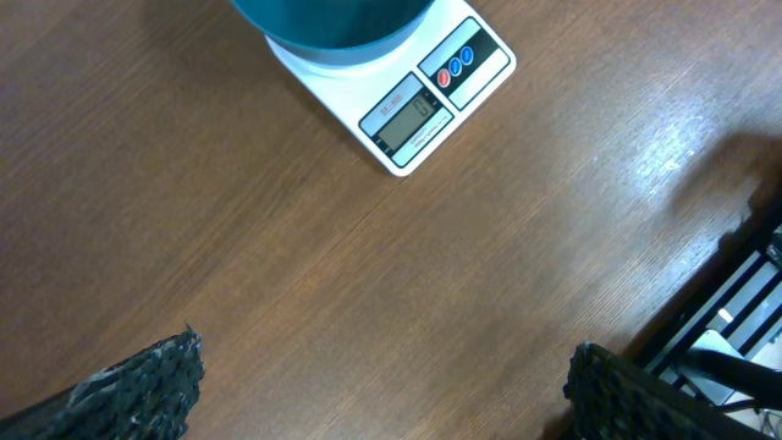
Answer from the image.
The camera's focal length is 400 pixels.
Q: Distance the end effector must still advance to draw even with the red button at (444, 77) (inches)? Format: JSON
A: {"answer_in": 11.7}
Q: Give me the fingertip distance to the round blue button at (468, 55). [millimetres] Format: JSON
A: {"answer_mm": 318}
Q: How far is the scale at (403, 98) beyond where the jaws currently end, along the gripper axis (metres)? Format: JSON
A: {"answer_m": 0.286}
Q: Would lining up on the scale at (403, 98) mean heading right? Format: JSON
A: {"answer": true}
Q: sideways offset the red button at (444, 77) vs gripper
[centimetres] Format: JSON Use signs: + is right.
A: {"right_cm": 4.6}
